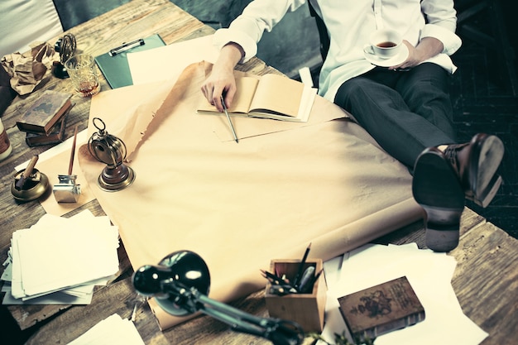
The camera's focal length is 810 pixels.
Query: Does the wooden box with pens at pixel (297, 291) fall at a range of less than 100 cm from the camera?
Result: no
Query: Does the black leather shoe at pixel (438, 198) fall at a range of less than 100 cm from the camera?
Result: no
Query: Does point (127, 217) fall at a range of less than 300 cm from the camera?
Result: yes
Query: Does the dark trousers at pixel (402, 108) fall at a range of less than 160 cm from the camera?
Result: no
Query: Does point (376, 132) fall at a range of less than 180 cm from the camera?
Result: no
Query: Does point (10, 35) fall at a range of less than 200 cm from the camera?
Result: no
